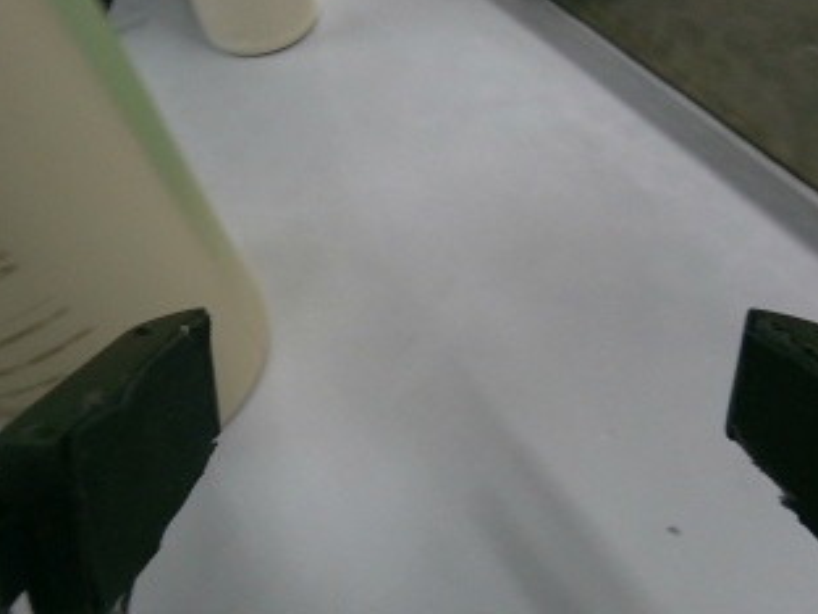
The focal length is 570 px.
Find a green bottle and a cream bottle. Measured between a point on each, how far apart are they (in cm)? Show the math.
Green bottle: pixel (9, 208), depth ≈ 9.2 cm
Cream bottle: pixel (255, 14), depth ≈ 25.2 cm
Gap in the image plane ≈ 11.2 cm
Depth gap = 25.2 − 9.2 = 16.0 cm
Total distance = √(gap in the image plane² + depth gap²) = √(11.2² + 16.0²) = 19.5 cm
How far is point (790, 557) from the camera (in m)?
0.14
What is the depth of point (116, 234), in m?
0.11
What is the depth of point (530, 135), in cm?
22.9
